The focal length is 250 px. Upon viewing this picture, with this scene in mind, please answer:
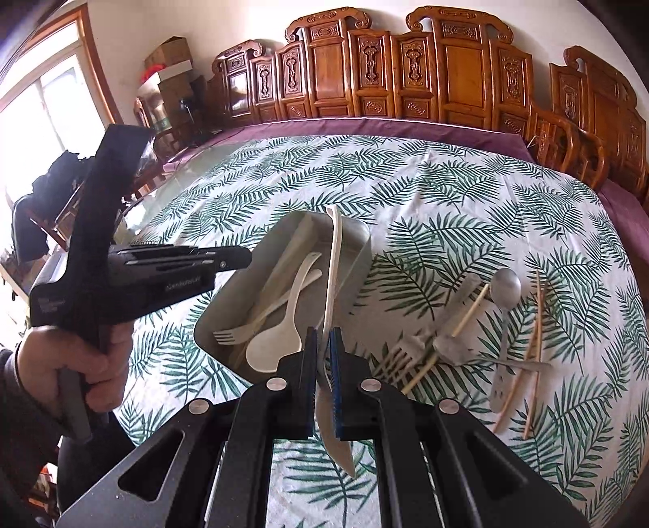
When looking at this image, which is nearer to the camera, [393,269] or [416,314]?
[416,314]

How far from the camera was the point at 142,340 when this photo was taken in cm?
29.6

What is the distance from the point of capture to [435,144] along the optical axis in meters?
0.514

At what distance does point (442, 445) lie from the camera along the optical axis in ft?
0.180

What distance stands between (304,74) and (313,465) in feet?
5.259

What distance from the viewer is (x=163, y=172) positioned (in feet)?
4.538

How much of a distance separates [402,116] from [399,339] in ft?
3.932

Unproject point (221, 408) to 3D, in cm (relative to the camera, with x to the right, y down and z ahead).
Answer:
(-3.4, 4.5, 7.1)

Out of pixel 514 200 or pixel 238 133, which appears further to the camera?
pixel 238 133

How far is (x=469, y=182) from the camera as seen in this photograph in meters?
0.392

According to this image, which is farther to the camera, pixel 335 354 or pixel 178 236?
pixel 178 236

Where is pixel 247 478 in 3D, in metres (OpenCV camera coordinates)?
(-0.018, 0.048, 0.042)

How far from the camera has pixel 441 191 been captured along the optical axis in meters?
0.384

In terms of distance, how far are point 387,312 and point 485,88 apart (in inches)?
46.94

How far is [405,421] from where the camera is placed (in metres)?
0.062

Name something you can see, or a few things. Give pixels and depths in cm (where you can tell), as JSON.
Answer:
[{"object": "metal fork", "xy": [402, 358], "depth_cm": 21.2}, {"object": "metal spoon", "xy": [505, 288], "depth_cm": 23.3}, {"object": "pale chopstick", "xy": [472, 309], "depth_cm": 23.7}, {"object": "slotted metal utensil", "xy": [499, 386], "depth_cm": 17.9}, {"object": "white plastic knife", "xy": [334, 276]}]

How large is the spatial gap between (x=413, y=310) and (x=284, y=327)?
13.8 centimetres

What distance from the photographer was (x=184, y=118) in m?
1.374
